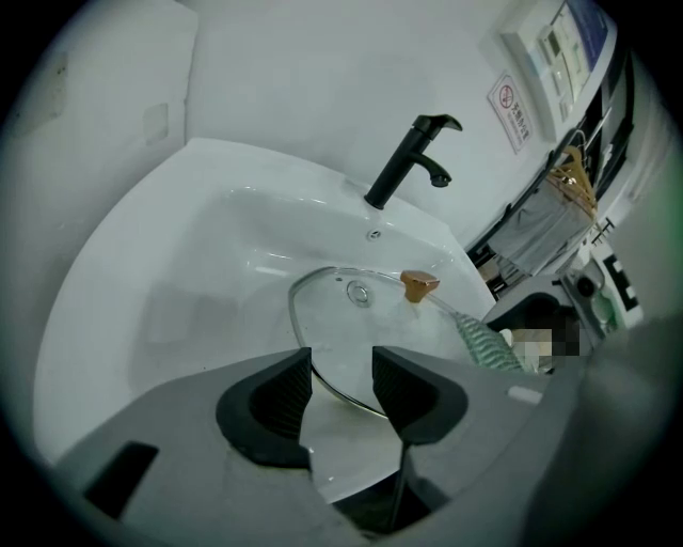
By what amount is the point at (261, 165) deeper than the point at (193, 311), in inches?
3.8 inches
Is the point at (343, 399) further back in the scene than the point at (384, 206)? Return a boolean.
false
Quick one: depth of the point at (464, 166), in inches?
13.4 inches
